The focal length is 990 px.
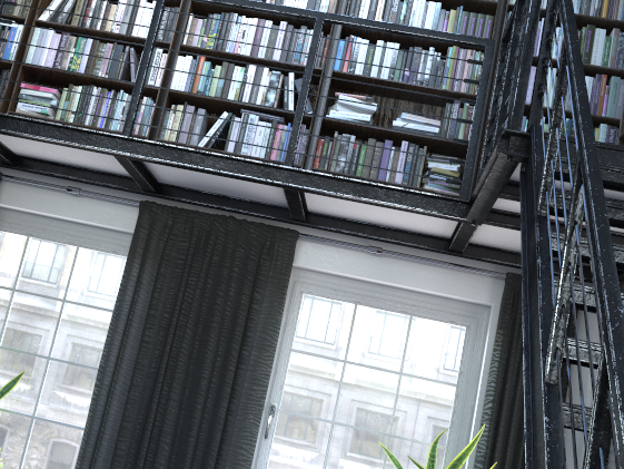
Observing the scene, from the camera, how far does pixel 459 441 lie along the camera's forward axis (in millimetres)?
5548

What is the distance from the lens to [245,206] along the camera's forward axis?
5.67m

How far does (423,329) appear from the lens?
5.69 metres

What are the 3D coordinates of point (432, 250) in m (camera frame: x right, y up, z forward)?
(0.67, -0.08, 5.58)

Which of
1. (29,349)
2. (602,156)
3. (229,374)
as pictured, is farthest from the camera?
(29,349)

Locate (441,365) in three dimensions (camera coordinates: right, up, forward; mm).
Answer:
(720, -733, 5645)

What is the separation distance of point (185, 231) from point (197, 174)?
0.46 meters

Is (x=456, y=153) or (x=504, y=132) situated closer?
(x=504, y=132)

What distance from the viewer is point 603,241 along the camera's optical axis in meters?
2.07

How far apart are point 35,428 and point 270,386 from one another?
1.38 m

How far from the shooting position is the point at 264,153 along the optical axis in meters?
5.51

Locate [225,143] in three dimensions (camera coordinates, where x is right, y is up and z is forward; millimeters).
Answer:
(-513, 540, 5792)

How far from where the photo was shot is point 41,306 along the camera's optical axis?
5806 mm

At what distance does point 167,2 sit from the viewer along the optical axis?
5.78 metres

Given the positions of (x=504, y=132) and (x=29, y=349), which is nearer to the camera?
(x=504, y=132)

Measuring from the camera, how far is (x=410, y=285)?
5595mm

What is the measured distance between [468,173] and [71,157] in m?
2.25

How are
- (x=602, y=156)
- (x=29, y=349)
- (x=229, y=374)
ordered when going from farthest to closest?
(x=29, y=349) → (x=229, y=374) → (x=602, y=156)

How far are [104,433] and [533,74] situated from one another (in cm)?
308

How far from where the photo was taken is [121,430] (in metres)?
5.37

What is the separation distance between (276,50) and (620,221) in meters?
2.81

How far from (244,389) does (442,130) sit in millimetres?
1787
